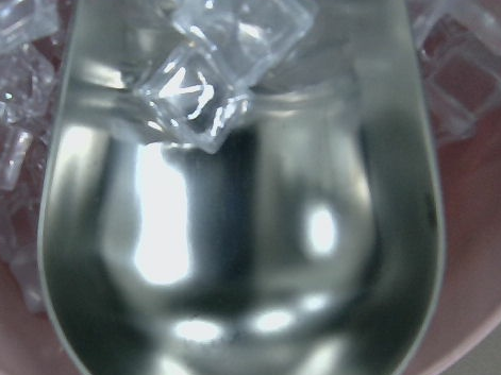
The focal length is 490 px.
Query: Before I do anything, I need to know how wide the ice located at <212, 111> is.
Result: 1.0 in
